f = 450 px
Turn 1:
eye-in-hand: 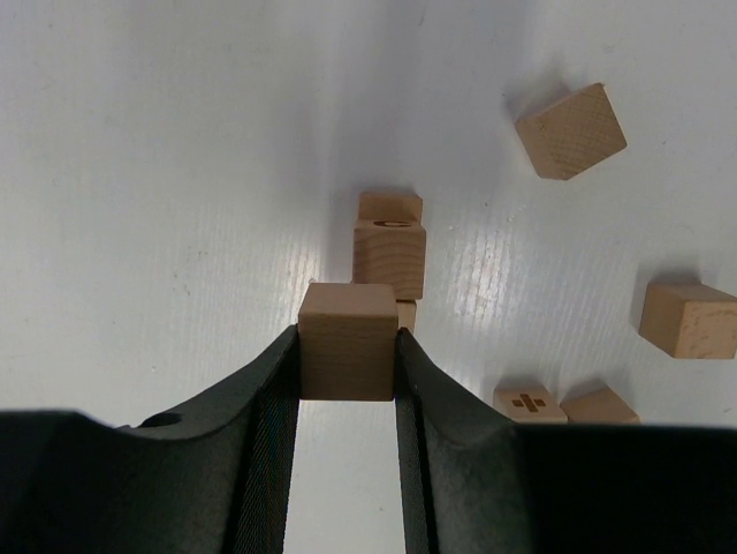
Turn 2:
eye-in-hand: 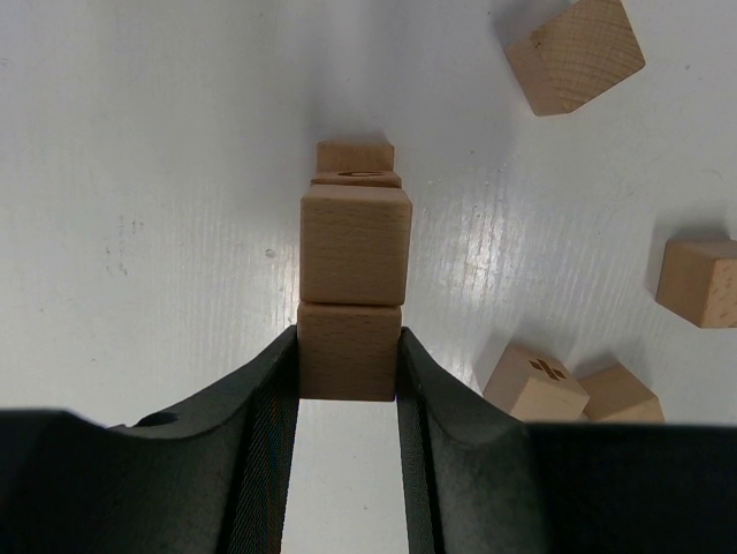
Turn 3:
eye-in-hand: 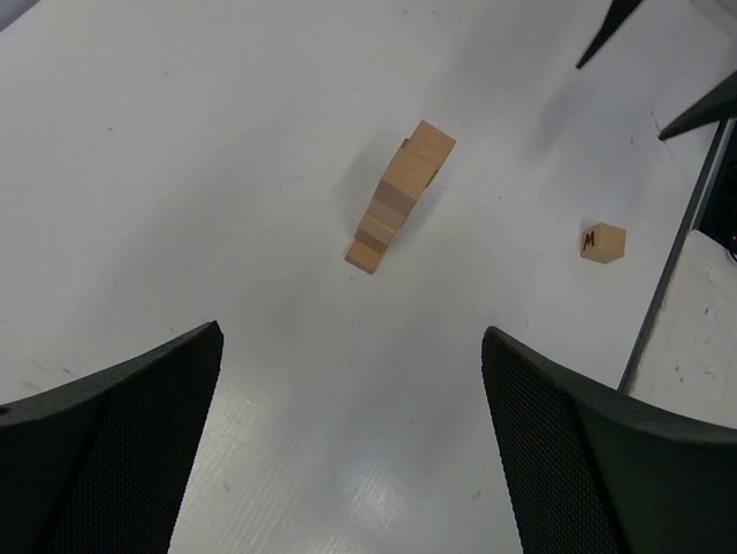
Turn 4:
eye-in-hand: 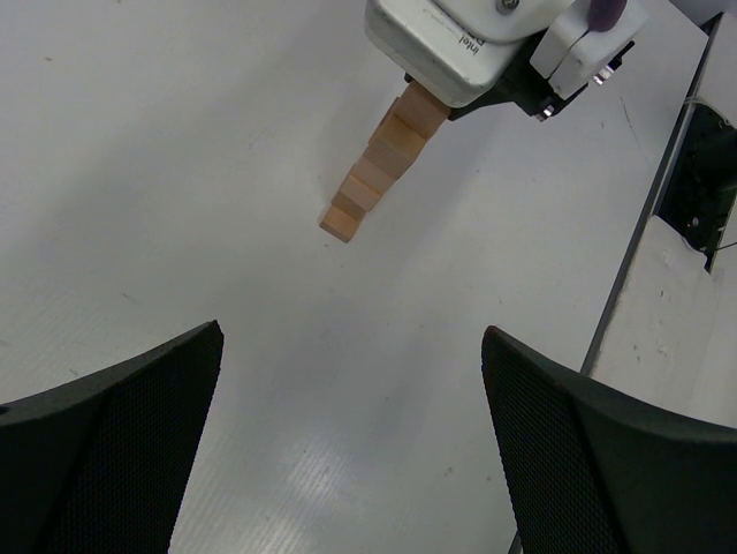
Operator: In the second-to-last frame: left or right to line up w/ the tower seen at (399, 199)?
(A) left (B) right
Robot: B
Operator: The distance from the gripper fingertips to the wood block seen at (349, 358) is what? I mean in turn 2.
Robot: 1.8 centimetres
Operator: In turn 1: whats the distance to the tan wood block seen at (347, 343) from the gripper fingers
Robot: 1.2 centimetres
